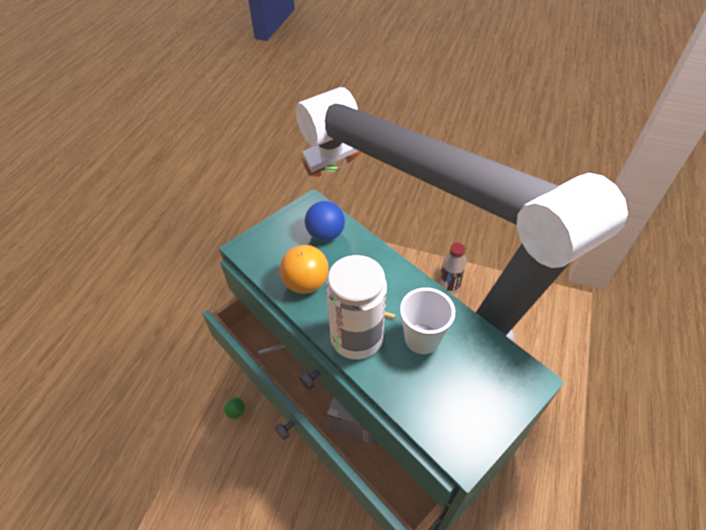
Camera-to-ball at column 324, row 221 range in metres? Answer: 0.804 m.
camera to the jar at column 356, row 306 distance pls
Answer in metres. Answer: 0.614 m.
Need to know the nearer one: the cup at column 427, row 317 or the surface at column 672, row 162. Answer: The cup at column 427, row 317.
